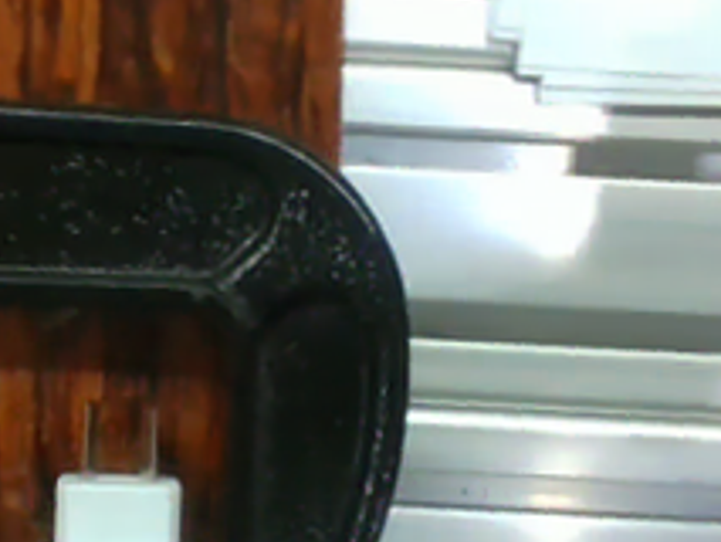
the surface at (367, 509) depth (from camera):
34 cm
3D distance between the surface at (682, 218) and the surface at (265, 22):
11 cm
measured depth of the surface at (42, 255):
33 cm
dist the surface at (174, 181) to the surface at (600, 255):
10 cm
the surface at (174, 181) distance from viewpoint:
34 cm
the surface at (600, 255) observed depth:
37 cm
